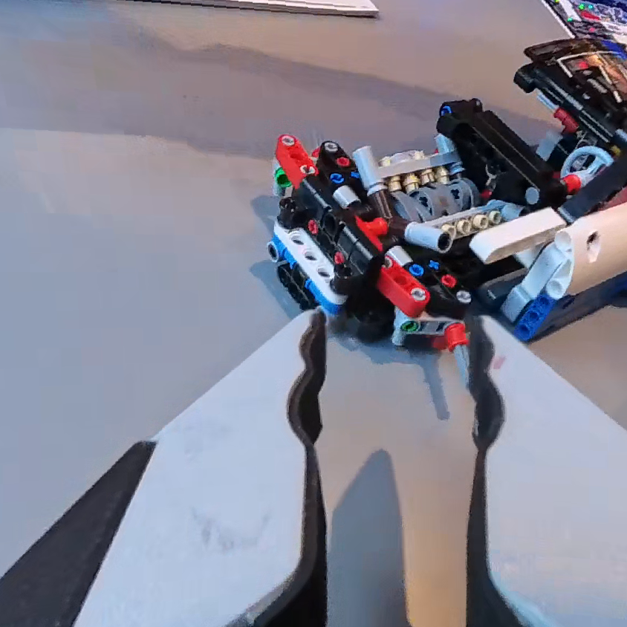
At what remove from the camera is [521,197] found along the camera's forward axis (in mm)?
211

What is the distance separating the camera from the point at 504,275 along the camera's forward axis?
0.749ft

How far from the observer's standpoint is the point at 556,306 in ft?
0.689

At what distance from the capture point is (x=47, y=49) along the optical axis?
0.281 m

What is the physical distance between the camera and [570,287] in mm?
200

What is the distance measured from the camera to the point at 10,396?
0.174m

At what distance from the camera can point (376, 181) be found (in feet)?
0.697
